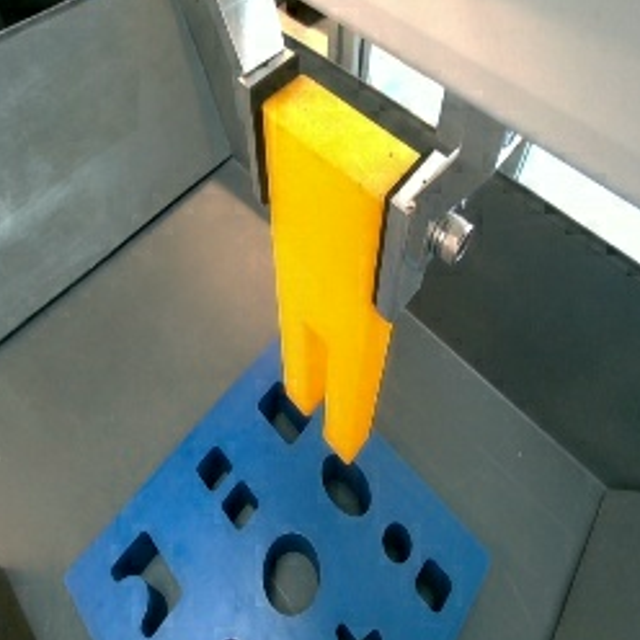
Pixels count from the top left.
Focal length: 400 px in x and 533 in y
Between point (290, 94) and point (114, 372), the object deeper in the scene is point (114, 372).
Point (592, 127) lies at roughly 0.065 meters from the camera.
Between point (132, 455) and point (630, 277), the object deeper in the scene is point (132, 455).
Out of point (174, 589) and point (574, 68), the one further from the camera is point (174, 589).
The estimated distance from point (290, 94) to point (630, 277) is 0.287 meters.
